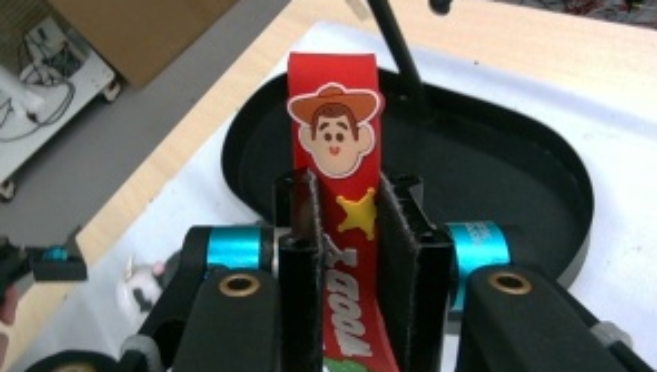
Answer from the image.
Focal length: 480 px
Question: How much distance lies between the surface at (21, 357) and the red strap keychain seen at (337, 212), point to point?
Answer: 46.4 cm

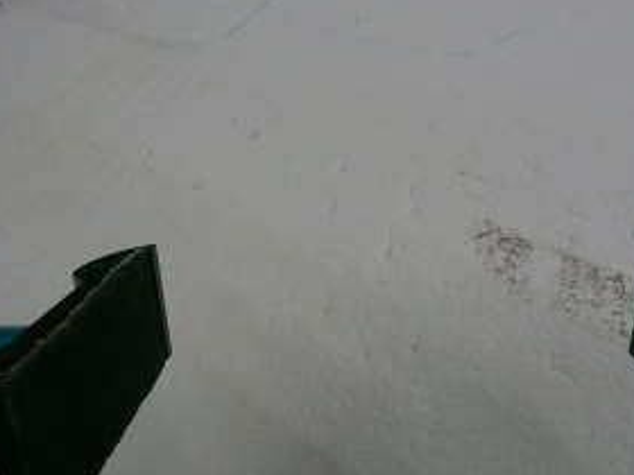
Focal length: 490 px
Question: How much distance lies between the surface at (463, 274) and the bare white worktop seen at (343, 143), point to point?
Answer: 7.3 cm

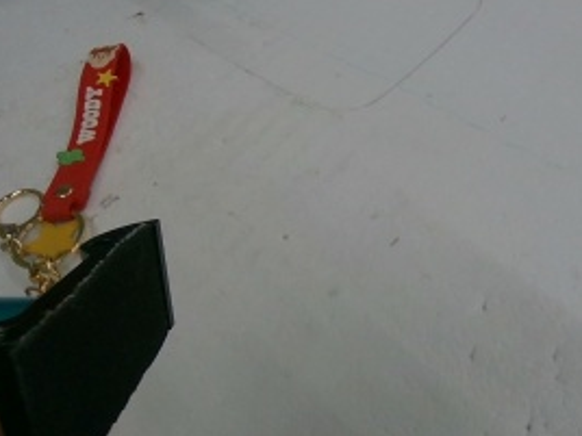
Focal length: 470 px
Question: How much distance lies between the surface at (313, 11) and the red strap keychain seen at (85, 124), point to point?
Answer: 14.5 cm

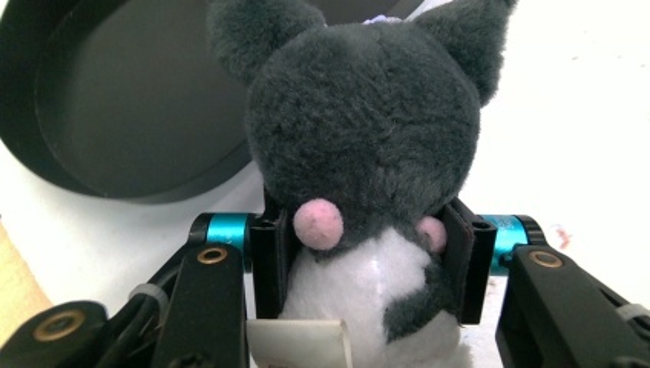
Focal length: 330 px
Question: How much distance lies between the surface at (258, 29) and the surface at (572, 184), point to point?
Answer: 19.6 cm

